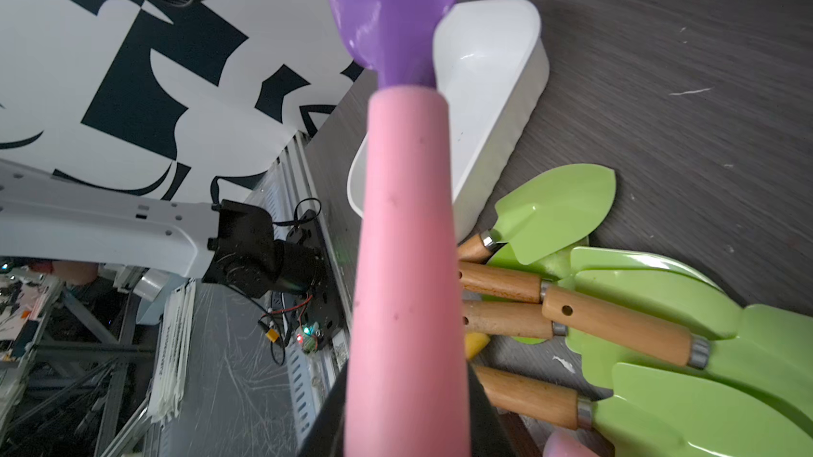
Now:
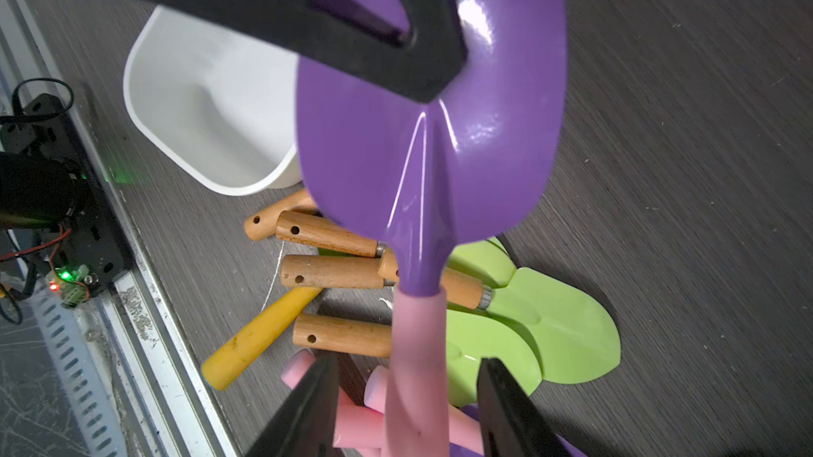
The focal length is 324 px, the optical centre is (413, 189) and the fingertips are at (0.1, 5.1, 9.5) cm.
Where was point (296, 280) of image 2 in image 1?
[463, 323]
